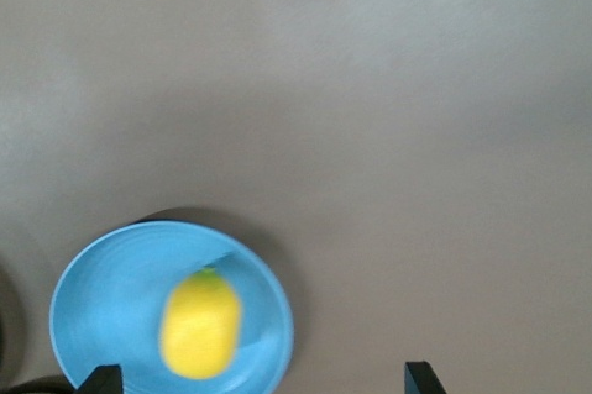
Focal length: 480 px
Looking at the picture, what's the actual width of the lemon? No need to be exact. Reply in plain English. Maybe 6cm.
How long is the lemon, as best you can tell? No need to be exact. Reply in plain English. It's about 9cm long.
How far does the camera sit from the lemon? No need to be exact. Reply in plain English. About 36cm.
